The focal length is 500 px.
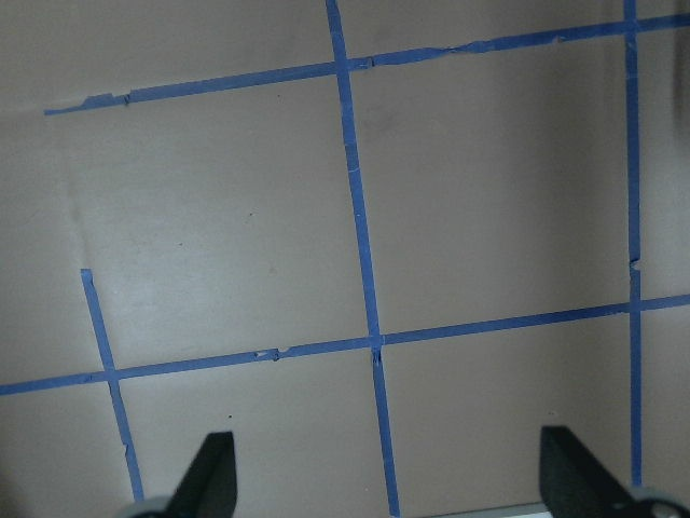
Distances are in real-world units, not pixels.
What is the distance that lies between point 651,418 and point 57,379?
0.562 m

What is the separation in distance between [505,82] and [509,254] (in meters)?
0.145

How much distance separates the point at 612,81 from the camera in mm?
415

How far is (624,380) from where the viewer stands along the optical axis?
0.470 m

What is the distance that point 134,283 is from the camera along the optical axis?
1.464ft

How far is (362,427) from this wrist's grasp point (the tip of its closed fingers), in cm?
33.4

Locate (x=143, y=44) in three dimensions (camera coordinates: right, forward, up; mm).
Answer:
(-165, 405, 174)

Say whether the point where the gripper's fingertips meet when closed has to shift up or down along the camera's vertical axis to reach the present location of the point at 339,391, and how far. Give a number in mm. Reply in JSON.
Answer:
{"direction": "down", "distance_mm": 66}

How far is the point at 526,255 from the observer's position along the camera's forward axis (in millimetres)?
445

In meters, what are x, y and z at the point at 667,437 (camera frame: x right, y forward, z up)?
(0.311, 0.483, -0.173)

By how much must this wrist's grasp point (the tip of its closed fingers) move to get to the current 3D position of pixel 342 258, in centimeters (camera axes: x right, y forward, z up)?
(-1.6, 28.3, 5.8)

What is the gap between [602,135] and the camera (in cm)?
42.4

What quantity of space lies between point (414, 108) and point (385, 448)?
0.315 meters

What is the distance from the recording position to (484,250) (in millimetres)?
444

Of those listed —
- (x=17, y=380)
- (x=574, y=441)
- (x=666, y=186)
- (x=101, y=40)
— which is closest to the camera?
(x=574, y=441)

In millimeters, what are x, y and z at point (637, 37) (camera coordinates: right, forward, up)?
(238, 408, 181)

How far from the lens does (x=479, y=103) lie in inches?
16.44

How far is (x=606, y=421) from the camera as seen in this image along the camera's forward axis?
18.85 inches

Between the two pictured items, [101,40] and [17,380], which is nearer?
[101,40]

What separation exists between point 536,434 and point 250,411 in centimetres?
27.4

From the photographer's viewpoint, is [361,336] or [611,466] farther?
[611,466]

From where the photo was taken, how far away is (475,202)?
0.435 m

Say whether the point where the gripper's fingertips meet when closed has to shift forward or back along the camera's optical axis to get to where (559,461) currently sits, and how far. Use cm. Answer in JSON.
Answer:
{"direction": "back", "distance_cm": 2.8}

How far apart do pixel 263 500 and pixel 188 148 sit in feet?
1.120

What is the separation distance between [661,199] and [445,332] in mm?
220

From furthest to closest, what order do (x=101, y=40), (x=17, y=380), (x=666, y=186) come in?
(x=17, y=380), (x=666, y=186), (x=101, y=40)
